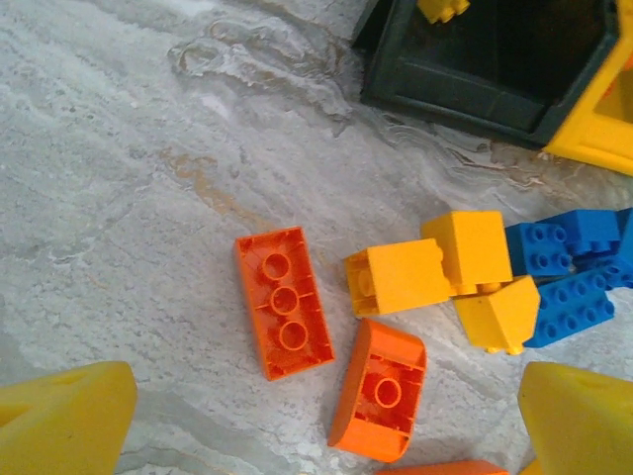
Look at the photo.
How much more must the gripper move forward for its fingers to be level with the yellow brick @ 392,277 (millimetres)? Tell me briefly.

Estimated 88 mm.

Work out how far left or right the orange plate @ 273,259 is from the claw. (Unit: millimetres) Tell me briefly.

About 25 mm to the left, I think.

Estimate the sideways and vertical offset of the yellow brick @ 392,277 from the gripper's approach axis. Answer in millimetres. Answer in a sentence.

You'd move 31 mm to the right and 23 mm down.

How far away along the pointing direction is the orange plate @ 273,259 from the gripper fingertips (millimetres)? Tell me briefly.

91 mm.

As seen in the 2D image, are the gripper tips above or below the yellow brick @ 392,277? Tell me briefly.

The gripper tips appear below the yellow brick @ 392,277 in the 2D image.

